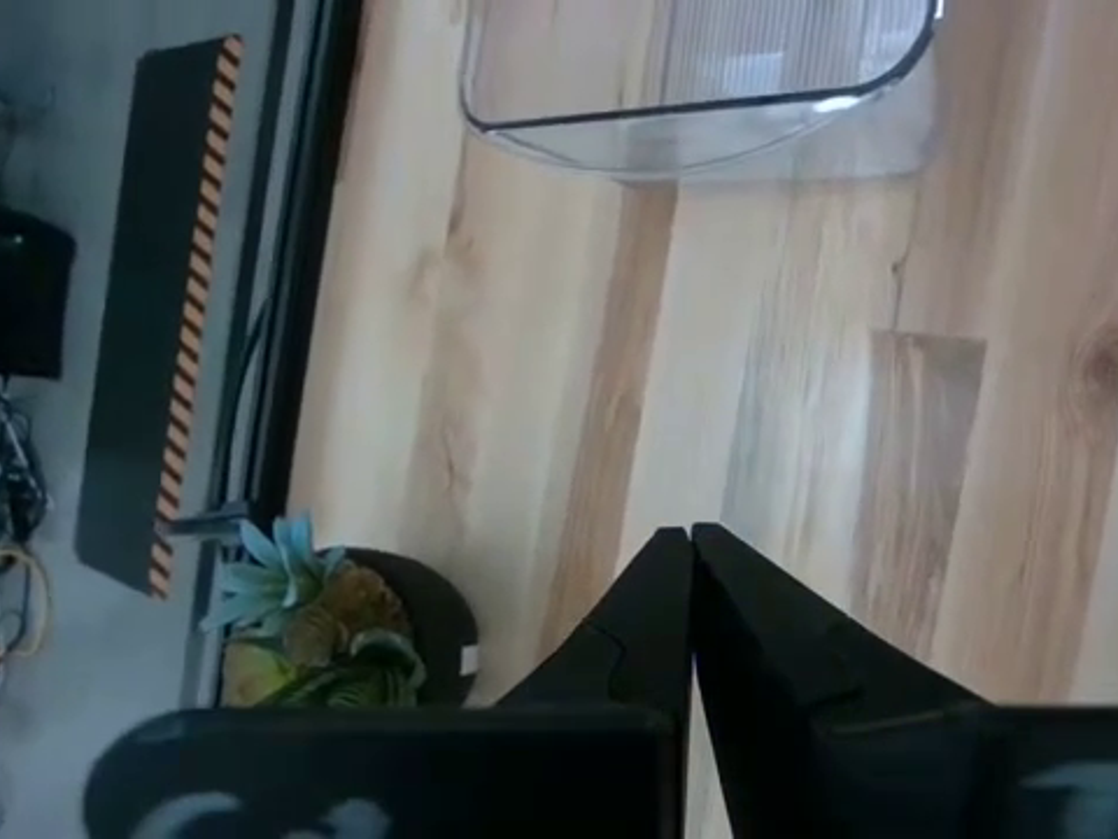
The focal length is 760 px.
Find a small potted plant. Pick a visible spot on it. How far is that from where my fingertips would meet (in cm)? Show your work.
Where the fingertips would meet: pixel (685, 558), depth: about 11.0 cm
Small potted plant: pixel (352, 628), depth: about 29.0 cm
Ahead = object depth - fingertip depth = 29.0 - 11.0 = 18.0 cm
Right of the fingertips: about -11.1 cm
Down from the fingertips: about 5.9 cm
Total distance = sqrt(ahead^2 + right^2 + down^2) = sqrt(18.0^2 + (-11.1)^2 + 5.9^2) = 22.0 cm
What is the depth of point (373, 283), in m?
0.42
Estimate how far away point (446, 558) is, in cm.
38.6
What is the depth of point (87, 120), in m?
2.33
